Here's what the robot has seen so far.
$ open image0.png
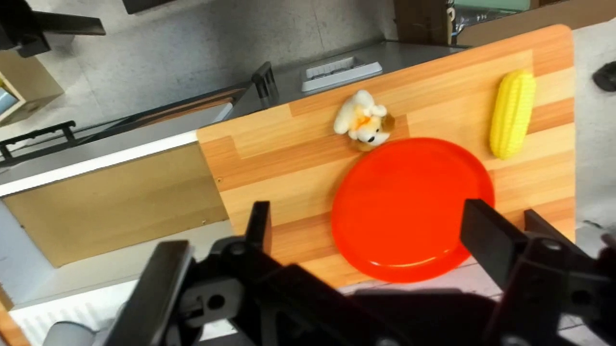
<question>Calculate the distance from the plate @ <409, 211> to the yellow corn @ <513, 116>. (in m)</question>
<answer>0.148</answer>
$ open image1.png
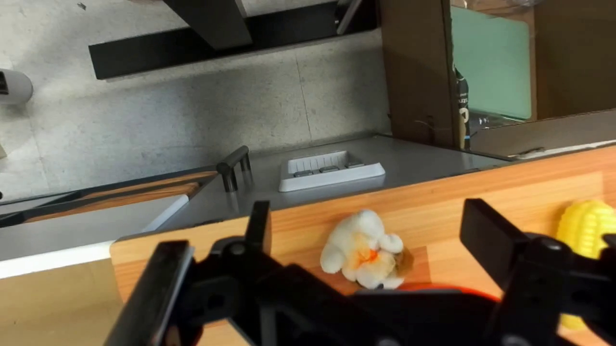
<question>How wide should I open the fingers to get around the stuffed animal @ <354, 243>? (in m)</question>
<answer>0.044</answer>
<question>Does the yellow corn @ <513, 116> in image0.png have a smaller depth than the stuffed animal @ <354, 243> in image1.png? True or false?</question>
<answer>False</answer>
